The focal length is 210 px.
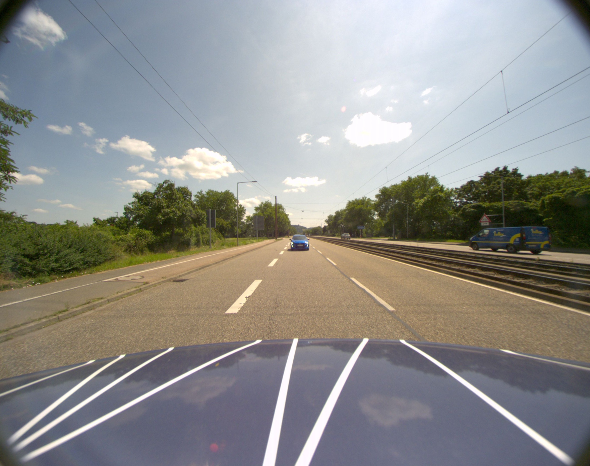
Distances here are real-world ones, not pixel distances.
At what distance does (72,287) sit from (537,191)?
165ft

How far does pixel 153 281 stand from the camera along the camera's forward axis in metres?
7.43

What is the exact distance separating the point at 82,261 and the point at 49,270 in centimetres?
104

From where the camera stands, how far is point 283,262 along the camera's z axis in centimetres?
1227

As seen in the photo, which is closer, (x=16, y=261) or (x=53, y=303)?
(x=53, y=303)

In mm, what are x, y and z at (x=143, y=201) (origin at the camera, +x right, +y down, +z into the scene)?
(-11198, -2510, 15225)

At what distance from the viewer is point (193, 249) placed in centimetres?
1870

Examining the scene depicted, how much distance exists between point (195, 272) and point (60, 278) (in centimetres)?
418

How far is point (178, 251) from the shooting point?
16.0m

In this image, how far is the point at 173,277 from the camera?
8072 mm

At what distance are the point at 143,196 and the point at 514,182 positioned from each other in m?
47.9

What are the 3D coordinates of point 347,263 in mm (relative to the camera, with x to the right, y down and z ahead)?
(2788, 1521, 11316)

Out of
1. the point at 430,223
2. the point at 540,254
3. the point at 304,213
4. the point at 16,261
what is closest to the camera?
the point at 16,261

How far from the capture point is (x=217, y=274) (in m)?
9.02

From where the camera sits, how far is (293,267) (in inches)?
413

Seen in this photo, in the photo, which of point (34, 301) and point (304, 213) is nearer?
point (34, 301)

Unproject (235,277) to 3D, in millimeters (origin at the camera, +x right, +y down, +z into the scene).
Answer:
(-2467, 1698, 8362)

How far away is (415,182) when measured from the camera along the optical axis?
168ft

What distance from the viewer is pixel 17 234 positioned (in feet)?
25.3

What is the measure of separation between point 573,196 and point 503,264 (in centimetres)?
1503

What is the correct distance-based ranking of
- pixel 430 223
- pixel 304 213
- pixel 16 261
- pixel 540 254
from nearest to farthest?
pixel 16 261 → pixel 540 254 → pixel 430 223 → pixel 304 213

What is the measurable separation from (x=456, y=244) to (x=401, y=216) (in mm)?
25773

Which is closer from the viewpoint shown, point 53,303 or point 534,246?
point 53,303
